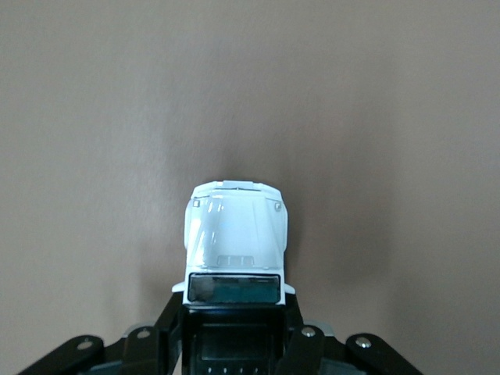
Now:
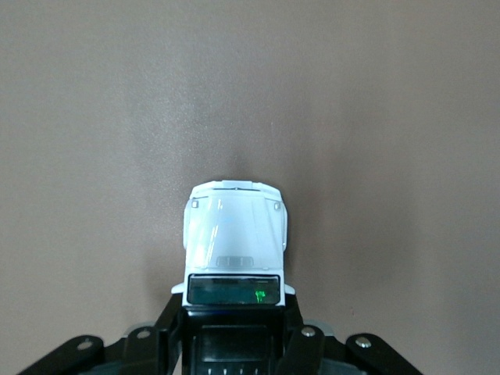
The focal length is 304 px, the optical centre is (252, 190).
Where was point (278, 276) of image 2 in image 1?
moved
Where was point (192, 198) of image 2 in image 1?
moved
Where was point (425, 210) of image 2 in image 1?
out of view
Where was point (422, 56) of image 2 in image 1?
out of view
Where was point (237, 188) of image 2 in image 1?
moved
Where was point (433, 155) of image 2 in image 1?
out of view
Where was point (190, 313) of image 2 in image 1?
moved
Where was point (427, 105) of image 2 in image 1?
out of view
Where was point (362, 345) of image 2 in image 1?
on the gripper
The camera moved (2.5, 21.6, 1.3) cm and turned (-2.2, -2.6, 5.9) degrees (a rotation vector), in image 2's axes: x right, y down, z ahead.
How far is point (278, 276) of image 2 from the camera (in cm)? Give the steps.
Match in image 1: it moved, so can't triangulate
Estimated depth ≈ 13.5 cm
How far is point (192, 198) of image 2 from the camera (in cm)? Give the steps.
Match in image 1: it moved, so can't triangulate
Estimated depth ≈ 13.9 cm
